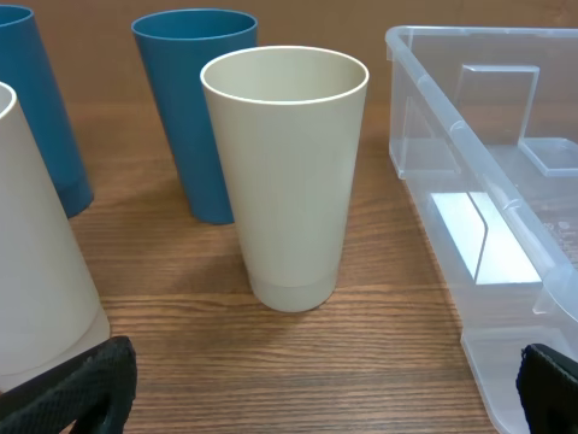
how far to the dark blue cup at (169, 48) from the fingertips 9.6 in
